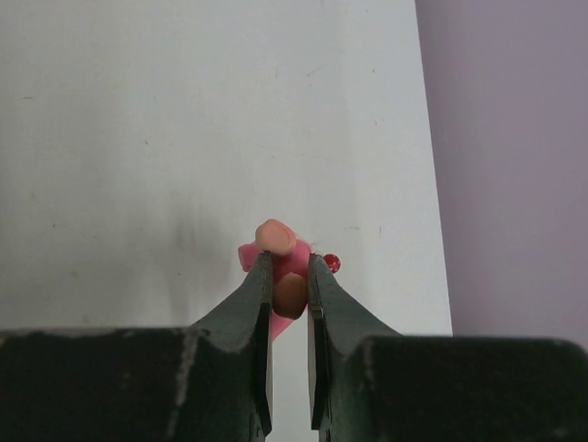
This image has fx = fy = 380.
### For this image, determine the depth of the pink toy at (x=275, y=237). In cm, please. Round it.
Depth: 15 centimeters.

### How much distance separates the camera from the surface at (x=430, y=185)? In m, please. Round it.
Looks like 0.48 meters.

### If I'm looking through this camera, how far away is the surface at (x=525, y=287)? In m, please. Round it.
The depth is 0.49 meters.

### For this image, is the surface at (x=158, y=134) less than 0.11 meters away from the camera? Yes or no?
no

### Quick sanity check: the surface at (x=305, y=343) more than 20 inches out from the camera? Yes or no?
no

